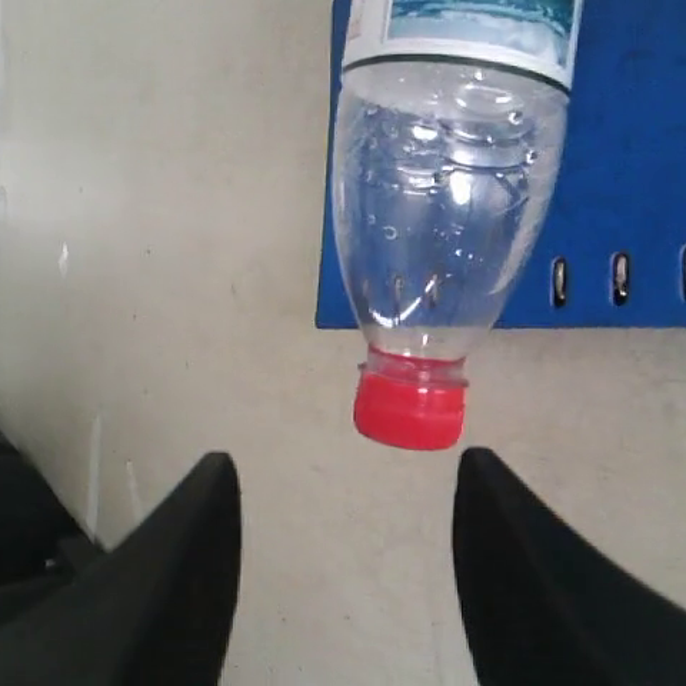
The approach-axis offset between the TCP and the blue binder is 3.5 in.
Going by the hand-eye camera, the hand must shift toward the blue binder up.
From the fingertips, the distance to the red cap comes to 2.4 in.
